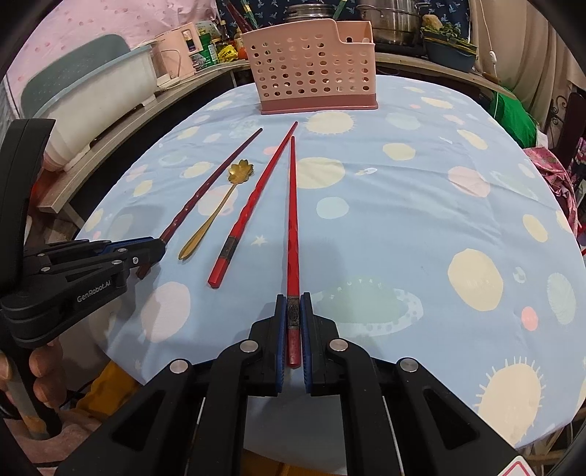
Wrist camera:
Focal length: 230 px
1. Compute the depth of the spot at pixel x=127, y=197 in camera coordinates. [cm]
25.4cm
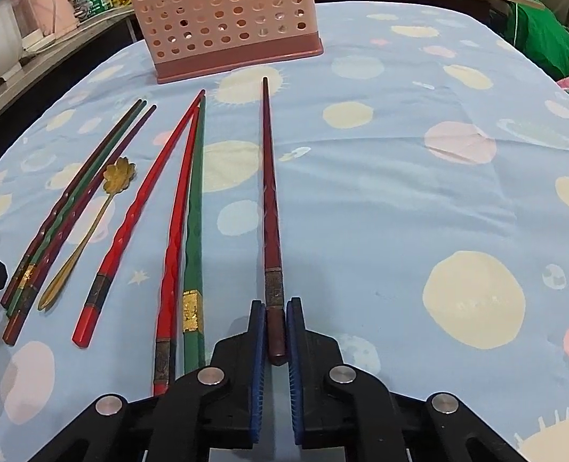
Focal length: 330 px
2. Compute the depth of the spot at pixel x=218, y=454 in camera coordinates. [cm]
9.5cm
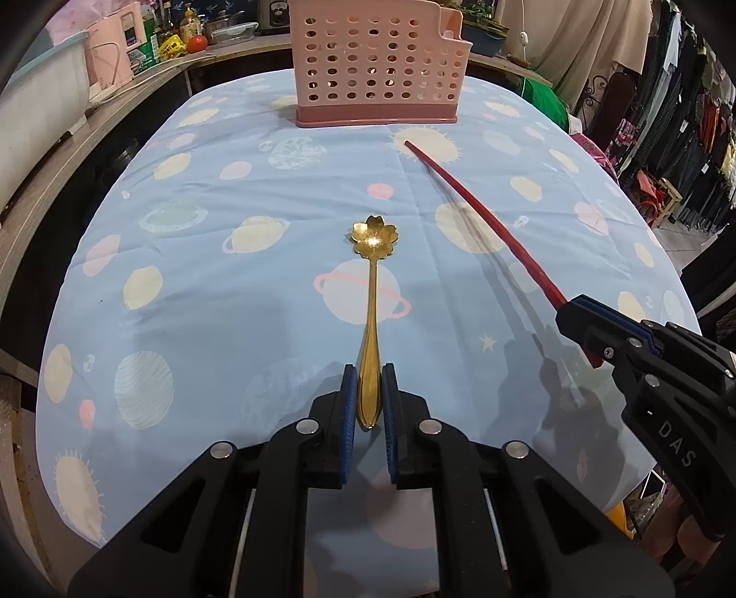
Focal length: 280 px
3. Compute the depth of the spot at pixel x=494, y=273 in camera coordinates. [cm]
16.6cm
